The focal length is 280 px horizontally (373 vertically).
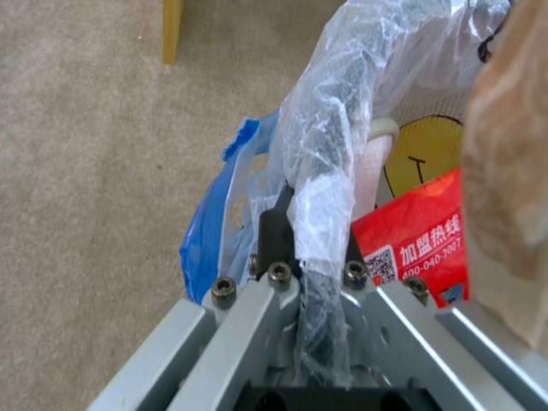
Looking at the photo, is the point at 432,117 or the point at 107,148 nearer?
the point at 432,117

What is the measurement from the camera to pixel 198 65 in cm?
62.5

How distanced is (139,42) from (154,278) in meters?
0.405

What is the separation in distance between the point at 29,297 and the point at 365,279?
0.453m

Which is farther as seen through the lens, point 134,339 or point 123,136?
point 123,136

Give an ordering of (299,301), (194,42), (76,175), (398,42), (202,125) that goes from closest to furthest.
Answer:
(299,301) < (398,42) < (76,175) < (202,125) < (194,42)

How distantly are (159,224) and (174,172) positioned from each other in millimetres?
83

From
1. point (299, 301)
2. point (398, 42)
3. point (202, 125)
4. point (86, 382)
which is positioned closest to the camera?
point (299, 301)

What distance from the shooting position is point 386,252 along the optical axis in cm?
13.4

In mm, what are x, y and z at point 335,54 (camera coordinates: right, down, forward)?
(27, -49, 120)

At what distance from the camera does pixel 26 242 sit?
391 millimetres

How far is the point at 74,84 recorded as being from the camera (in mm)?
511

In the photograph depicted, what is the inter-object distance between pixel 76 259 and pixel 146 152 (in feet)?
0.578

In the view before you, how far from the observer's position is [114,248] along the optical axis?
16.66 inches

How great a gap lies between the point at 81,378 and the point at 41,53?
453mm

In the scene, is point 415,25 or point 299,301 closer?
point 299,301

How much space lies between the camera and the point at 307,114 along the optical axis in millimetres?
117

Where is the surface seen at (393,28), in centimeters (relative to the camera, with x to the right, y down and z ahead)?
(5.2, -5.8, 12.1)

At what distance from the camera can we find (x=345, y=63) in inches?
4.55

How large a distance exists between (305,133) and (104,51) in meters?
0.610

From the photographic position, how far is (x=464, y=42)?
0.468 feet

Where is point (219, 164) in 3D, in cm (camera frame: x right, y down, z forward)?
(-10.4, -6.0, 53.9)

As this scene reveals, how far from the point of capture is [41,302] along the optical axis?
1.207 feet
